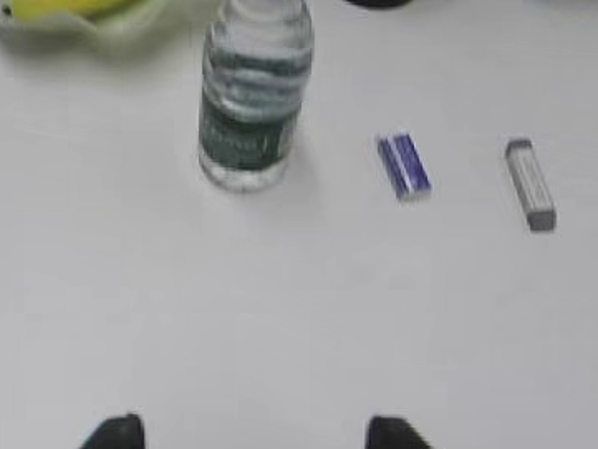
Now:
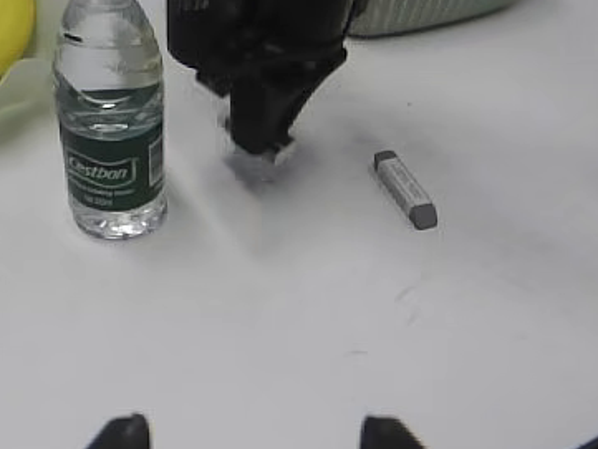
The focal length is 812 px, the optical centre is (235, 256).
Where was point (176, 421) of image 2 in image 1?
[265, 393]
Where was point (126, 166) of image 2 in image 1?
[258, 140]
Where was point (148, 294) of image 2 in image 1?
[258, 258]
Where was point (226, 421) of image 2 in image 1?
[309, 402]
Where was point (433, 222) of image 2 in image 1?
[551, 228]
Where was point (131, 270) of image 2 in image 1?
[247, 230]
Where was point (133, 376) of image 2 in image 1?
[233, 341]
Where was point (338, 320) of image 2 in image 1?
[432, 319]
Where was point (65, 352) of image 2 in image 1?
[176, 305]
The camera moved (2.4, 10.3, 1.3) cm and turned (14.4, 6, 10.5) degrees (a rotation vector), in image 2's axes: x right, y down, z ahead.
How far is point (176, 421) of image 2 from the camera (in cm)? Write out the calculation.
Same point in image 1: (265, 393)
Lens distortion: small
With the camera's turn undone = (265, 393) rotated by (-14.4, -6, -10.5) degrees = (225, 616)
Parallax in y = 616 − 421 = 195 px
Pixels from centre = 616 − 256 = 360 px
Depth = (focal length × move down − pixels from centre × move ahead) / parallax = (812 × 10.3 − 360 × 1.3) / 195 = (8363.6 − 468) / 195 = 7895.6 / 195 = 40.5 cm
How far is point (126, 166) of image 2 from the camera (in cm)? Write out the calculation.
Same point in image 1: (258, 140)
Lens distortion: small
With the camera's turn undone = (258, 140) rotated by (-14.4, -6, -10.5) degrees = (170, 350)
Parallax in y = 350 − 166 = 184 px
Pixels from centre = 350 − 256 = 94 px
Depth = (focal length × move down − pixels from centre × move ahead) / parallax = (812 × 10.3 − 94 × 1.3) / 184 = (8363.6 − 122.2) / 184 = 8241.4 / 184 = 44.8 cm
